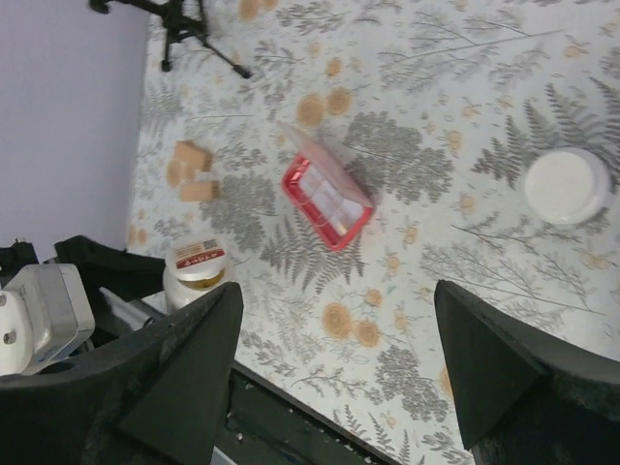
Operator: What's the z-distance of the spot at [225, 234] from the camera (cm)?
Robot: About 58.3 cm.
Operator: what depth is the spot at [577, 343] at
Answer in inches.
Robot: 12.1 in or so.
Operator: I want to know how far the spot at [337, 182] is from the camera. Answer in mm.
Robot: Roughly 417 mm from the viewpoint.
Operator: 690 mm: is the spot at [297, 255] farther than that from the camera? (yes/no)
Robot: no
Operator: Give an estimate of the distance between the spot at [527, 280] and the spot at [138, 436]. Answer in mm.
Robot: About 331 mm.
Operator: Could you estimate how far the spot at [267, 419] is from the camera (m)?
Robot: 0.535 m, roughly.
